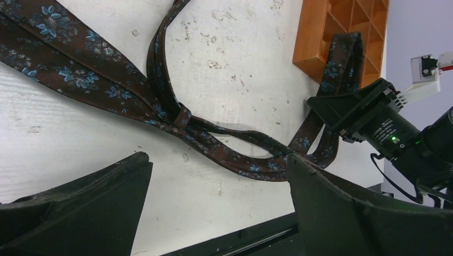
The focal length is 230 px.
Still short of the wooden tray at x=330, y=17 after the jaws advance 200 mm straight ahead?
yes
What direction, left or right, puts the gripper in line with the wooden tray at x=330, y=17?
right
